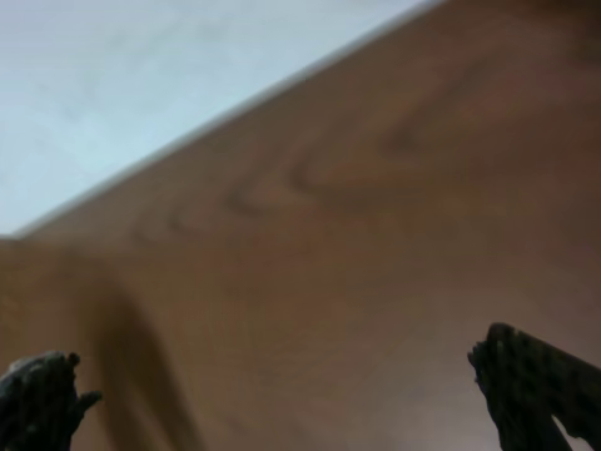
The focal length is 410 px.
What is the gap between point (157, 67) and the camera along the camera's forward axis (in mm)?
376

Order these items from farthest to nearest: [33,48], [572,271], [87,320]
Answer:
1. [87,320]
2. [33,48]
3. [572,271]

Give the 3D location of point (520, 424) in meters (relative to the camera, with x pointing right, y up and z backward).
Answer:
(0.044, -0.040, -0.085)

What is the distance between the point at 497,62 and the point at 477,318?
0.192 metres

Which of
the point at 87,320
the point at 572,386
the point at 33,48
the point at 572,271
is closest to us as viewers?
the point at 572,386

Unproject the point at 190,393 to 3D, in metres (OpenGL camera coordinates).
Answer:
(-0.134, -0.205, -0.484)

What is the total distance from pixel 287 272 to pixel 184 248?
0.542 ft

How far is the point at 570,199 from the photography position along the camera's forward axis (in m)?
0.285

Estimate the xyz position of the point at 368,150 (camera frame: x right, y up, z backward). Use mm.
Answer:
(60, 67, -372)

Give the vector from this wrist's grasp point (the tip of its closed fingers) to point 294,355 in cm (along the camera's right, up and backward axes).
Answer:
(0.3, -9.3, -30.7)

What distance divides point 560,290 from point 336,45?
277 mm

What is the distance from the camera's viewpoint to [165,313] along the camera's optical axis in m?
0.522

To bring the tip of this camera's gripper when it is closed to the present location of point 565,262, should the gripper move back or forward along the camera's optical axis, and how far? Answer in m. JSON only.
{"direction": "forward", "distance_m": 0.190}

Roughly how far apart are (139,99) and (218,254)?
0.194 meters

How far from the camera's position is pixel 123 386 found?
0.569 metres

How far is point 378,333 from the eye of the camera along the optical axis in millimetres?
354

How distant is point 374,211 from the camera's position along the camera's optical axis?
0.364m

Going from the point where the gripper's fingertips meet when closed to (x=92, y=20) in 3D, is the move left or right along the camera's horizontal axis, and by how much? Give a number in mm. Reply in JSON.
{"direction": "left", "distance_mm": 156}

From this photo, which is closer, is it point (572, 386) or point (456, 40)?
point (572, 386)

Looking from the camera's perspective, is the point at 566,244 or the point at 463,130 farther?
the point at 463,130

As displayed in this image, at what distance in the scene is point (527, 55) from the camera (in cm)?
30.5

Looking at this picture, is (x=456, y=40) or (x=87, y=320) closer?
(x=456, y=40)

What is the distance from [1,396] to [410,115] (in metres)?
0.342

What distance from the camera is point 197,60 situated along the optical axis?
37.7cm

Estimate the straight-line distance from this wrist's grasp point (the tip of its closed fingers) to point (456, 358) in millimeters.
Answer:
265

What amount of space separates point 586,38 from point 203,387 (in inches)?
18.79

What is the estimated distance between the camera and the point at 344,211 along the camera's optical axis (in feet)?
1.249
